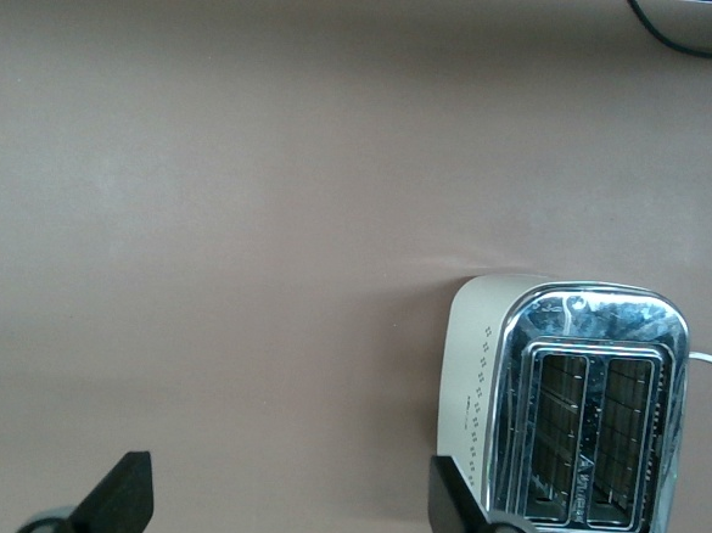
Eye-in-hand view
Along the gripper's axis, how far is the toaster ahead of the jaws? Tell me briefly.

About 0.218 meters along the axis.

Tell me which way, left or right, the TCP should go for the toaster. Tell me briefly.

Right for the toaster.

